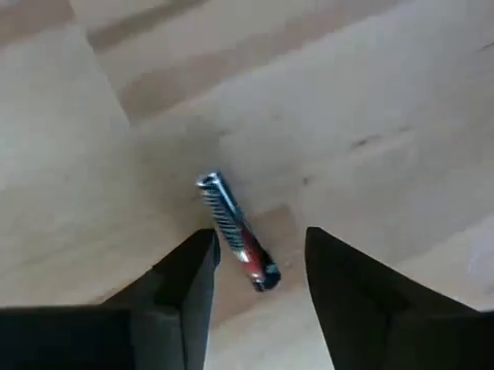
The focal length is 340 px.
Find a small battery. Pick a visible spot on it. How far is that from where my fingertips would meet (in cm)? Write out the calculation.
Where the fingertips would meet: at (267, 242), depth ≈ 10.9 cm
Small battery: at (238, 233), depth ≈ 10.6 cm
Ahead = object depth - fingertip depth = 10.6 - 10.9 = -0.3 cm
Right of the fingertips ≈ -0.9 cm
Down from the fingertips ≈ -0.3 cm
Total distance = √(ahead² + right² + down²) = √((-0.3)² + (-0.9)² + (-0.3)²) = 1.0 cm
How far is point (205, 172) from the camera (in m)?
0.104
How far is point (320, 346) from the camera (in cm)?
12.0
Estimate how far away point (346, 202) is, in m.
0.114
